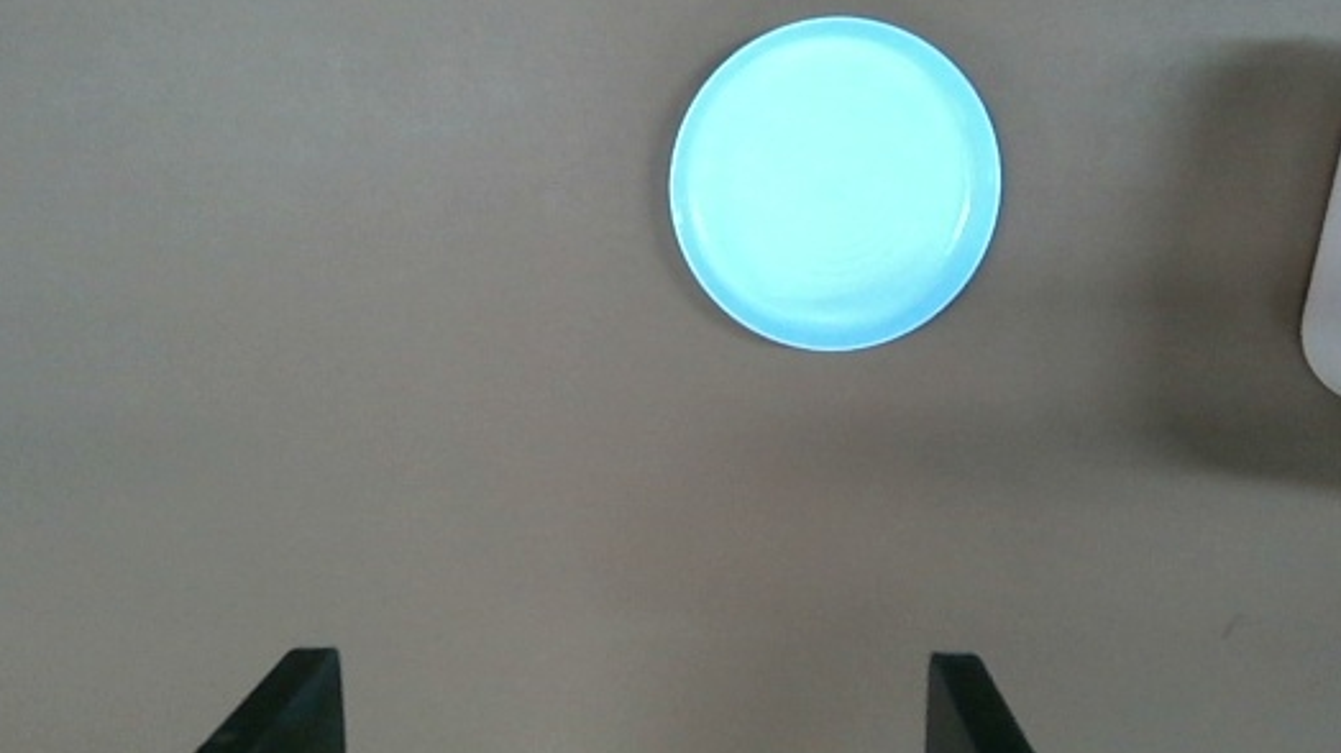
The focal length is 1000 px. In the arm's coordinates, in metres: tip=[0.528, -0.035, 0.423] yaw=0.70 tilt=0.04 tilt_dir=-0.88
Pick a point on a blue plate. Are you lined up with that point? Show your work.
Blue plate: at (838, 157)
Going straight down, the gripper lands at: (680, 345)
Offset right in the picture ≈ 0.091 m
Offset up in the picture ≈ 0.109 m
Picture right, in the arm's axes = (cos(yaw), sin(yaw)) = (cos(0.70), sin(0.70)) = (0.765, 0.644)
Picture up, in the arm's axes = (-sin(yaw), cos(yaw)) = (-0.644, 0.765)
Move = offset right · picture right + offset up · picture up = 0.091 · (0.765, 0.644) + 0.109 · (-0.644, 0.765) = (-0.001, 0.142) m
Goal = tip + move = (0.528, -0.035) + (-0.001, 0.142) = (0.527, 0.107) m
Distance to move = √((-0.001)² + 0.142²) = 0.142 m
Lined up (within 0.02 m)? 0.142 ≥ 0.02, so no
